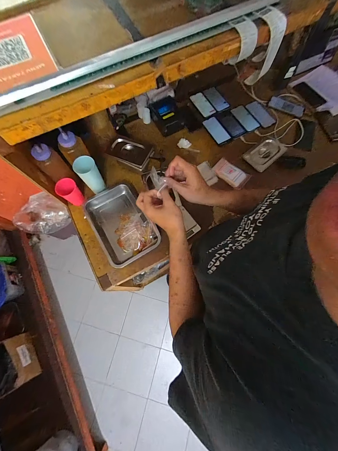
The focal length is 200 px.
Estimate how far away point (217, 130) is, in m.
0.924
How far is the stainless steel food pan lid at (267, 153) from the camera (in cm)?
87.7
